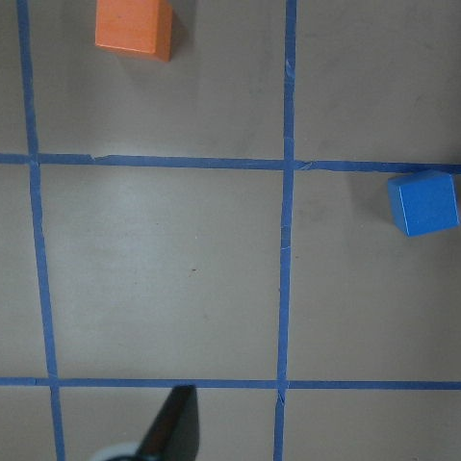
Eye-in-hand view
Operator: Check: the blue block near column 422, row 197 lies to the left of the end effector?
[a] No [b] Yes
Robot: a
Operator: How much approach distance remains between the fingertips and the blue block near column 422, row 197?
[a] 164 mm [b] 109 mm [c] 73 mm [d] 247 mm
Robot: d
